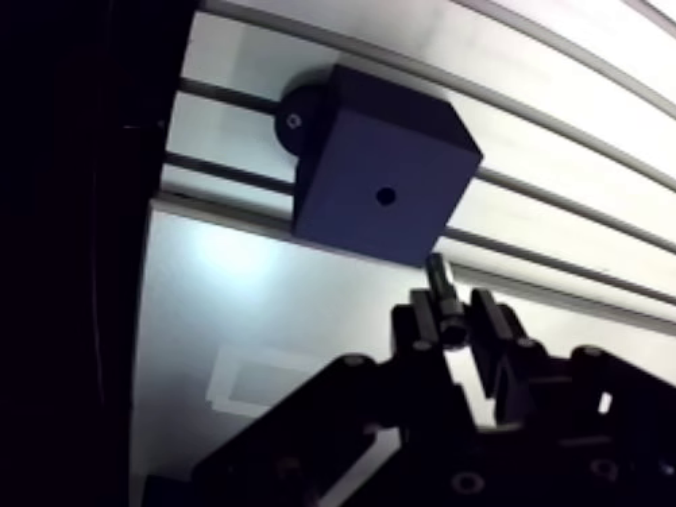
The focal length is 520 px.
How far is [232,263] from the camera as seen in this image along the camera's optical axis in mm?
347

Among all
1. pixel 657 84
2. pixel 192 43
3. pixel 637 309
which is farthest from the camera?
pixel 637 309

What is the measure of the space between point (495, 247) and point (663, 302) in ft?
0.662

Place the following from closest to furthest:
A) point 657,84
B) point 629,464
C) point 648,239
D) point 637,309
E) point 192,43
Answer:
point 629,464
point 192,43
point 657,84
point 648,239
point 637,309

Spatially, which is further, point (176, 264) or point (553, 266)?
point (553, 266)

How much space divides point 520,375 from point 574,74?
23.9 cm

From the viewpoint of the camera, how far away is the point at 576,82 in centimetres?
28.7

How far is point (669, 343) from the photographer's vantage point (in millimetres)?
436

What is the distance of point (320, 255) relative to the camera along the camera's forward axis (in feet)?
1.150

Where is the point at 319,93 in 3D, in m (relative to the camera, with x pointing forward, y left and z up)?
(0.282, 0.011, 0.090)

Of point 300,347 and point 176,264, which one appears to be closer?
point 176,264

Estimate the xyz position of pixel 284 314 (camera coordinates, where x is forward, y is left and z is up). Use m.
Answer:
(0.381, 0.040, -0.045)

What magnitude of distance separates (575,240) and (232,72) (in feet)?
0.893

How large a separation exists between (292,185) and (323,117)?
8.3 centimetres

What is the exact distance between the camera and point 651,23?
260 millimetres

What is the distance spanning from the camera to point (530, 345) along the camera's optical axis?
0.436 feet

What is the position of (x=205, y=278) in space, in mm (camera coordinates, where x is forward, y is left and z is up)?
(353, 92, -17)

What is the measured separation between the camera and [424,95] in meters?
0.288

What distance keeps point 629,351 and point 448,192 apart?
317 millimetres

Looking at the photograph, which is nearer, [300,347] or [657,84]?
[657,84]

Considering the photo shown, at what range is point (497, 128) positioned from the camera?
30.7cm

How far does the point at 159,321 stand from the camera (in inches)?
14.77

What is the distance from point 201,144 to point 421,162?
14.0cm
